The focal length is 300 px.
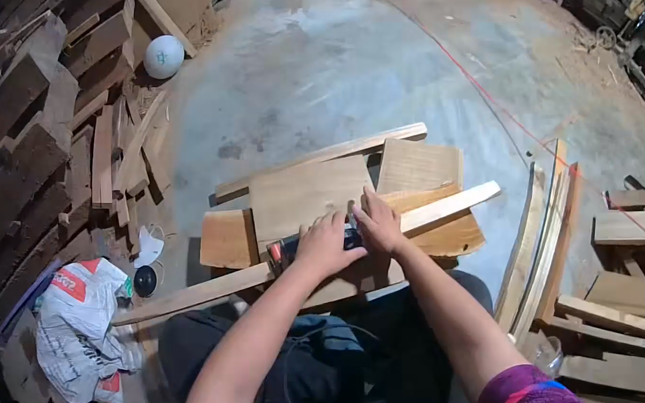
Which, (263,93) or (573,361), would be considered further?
(263,93)

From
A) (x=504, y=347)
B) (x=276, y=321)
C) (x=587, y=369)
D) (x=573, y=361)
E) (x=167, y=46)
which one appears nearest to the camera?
(x=504, y=347)

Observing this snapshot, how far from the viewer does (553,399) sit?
0.165 meters

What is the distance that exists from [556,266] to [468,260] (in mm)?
312

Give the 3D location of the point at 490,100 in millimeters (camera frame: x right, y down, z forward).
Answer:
(629, -399, 954)

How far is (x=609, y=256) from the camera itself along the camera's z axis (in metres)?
0.653

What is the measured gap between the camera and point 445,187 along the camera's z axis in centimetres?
71.7

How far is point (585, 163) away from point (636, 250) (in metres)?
0.459

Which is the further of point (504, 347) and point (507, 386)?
point (504, 347)

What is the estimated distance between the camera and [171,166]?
2.833 feet

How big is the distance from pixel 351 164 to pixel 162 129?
0.701 meters

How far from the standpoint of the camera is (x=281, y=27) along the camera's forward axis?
3.876 feet

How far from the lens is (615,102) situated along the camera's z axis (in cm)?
101.5

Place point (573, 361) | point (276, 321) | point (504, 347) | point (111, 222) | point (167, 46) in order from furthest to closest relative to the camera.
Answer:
point (167, 46)
point (111, 222)
point (573, 361)
point (276, 321)
point (504, 347)

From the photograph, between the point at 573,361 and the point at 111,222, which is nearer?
the point at 573,361

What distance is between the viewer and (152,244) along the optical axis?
0.772m

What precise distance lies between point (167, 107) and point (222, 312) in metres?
0.777

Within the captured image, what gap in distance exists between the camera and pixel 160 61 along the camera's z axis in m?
0.945

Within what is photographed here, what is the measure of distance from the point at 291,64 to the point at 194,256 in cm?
78.4

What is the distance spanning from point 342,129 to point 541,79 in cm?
102.2

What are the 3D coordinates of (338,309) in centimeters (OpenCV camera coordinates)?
(2.9, 23.8, 62.4)

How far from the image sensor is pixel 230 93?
40.07 inches

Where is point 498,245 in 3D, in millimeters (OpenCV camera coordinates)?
(504, 129, 738)
